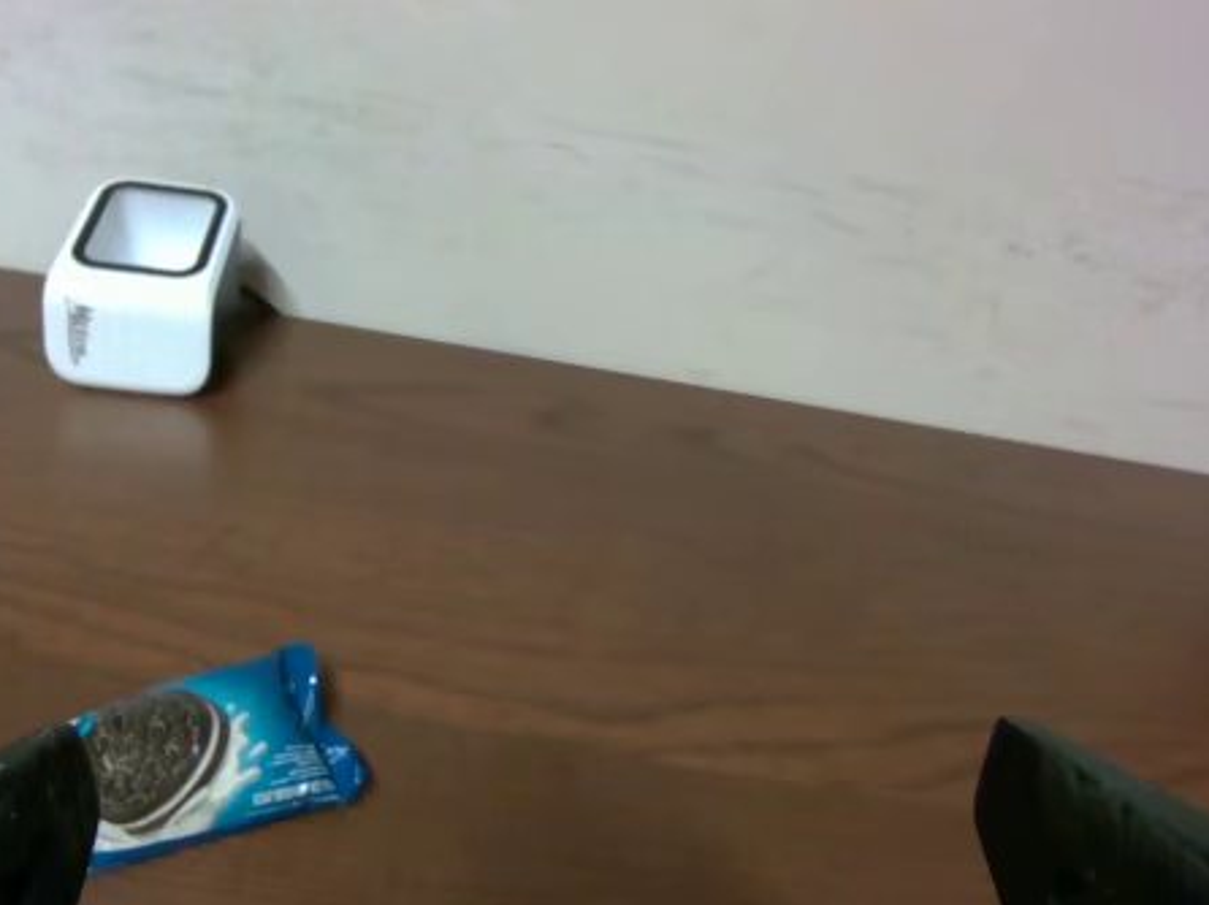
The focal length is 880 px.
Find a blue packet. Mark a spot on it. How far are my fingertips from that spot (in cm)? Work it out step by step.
Where the fingertips would meet: pixel (521, 806), depth ~ 9.5 cm
Blue packet: pixel (220, 757), depth ~ 25.6 cm
Ahead = object depth - fingertip depth = 25.6 - 9.5 = 16.1 cm
Right of the fingertips ~ -8.8 cm
Down from the fingertips ~ 4.5 cm
Straight-line distance = sqrt(ahead**2 + right**2 + down**2) = sqrt(16.1**2 + (-8.8)**2 + 4.5**2) = 18.9 cm
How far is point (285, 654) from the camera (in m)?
0.296
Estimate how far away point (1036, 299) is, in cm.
57.2
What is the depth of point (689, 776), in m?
0.313
